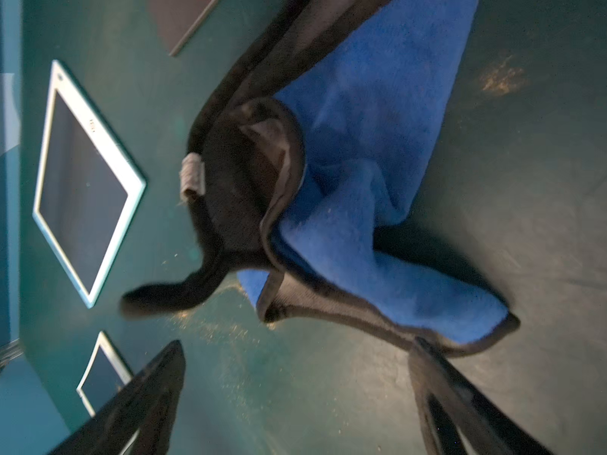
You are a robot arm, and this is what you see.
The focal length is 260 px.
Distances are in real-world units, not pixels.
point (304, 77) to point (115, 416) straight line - 6.7 in
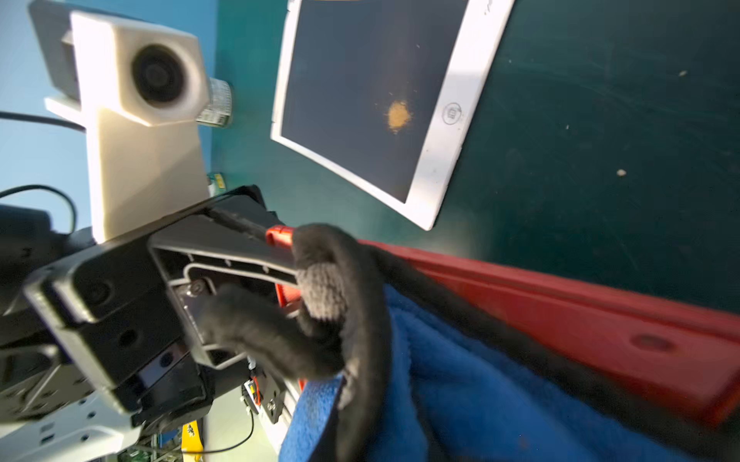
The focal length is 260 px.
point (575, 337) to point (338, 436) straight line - 2.7 in
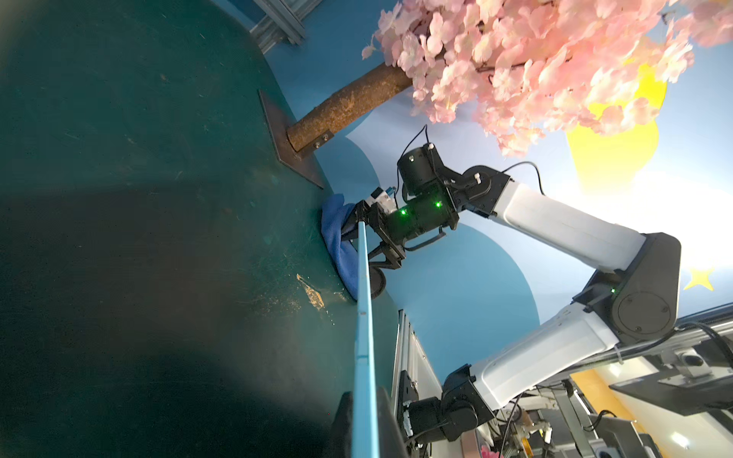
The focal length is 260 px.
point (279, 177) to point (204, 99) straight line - 5.0 in
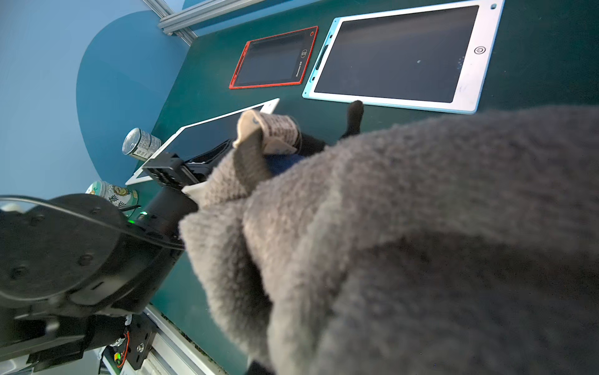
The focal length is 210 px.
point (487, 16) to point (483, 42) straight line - 1.8 in
